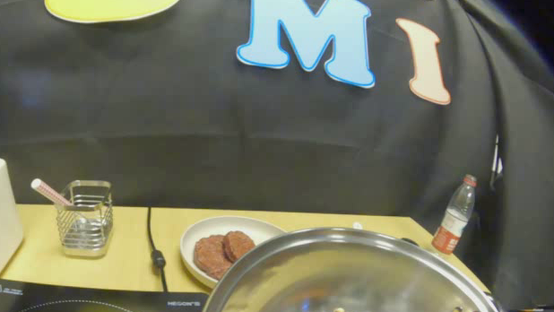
Work out how far the point at <360, 188> is from the camera's viewpoint. (in centimeters) No need to be exact. Number only.
Answer: 79
In this picture, how far from the camera is the point at <204, 290> in centimeters? No need to be exact. Number only.
Answer: 36
The point at <158, 108> — depth in centimeters? No need to be exact. Number only.
Answer: 56
Between the point at <258, 179> and the point at <158, 303>, what's closest to the camera?
Answer: point at <158, 303>
Which is the closer of the two, the point at <241, 57> or the point at <362, 99>?
Answer: point at <241, 57>
